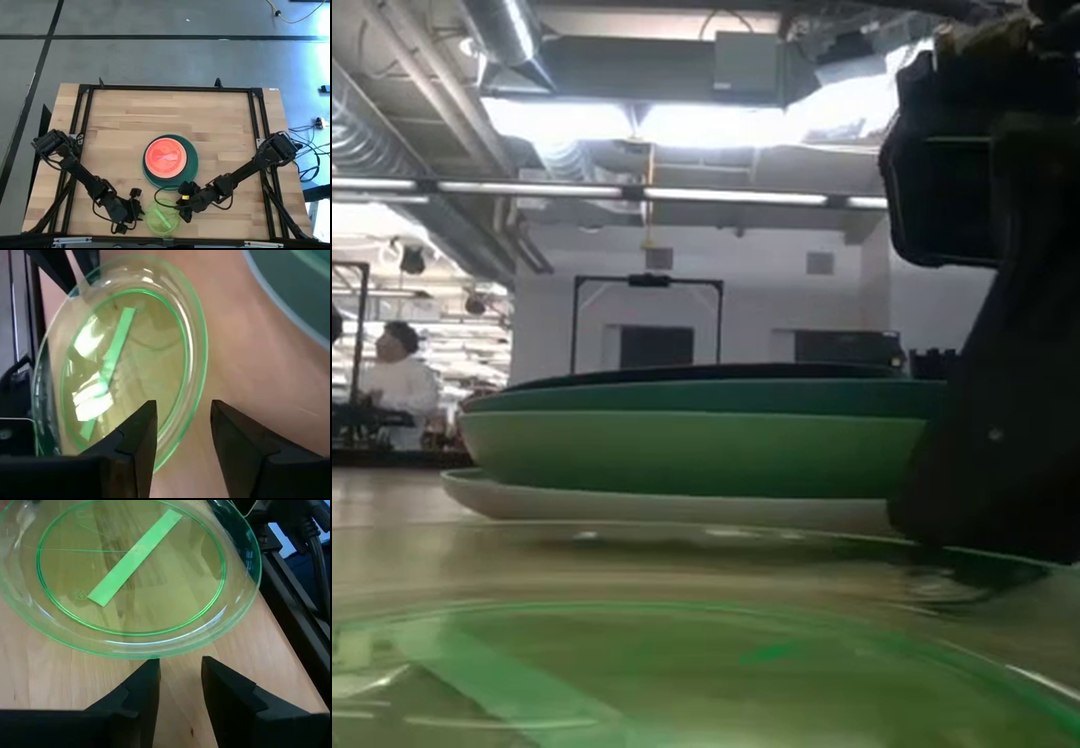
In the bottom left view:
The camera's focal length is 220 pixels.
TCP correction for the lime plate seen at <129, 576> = left: 2.8 cm / up: 3.8 cm
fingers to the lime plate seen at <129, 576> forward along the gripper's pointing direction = 4.0 cm
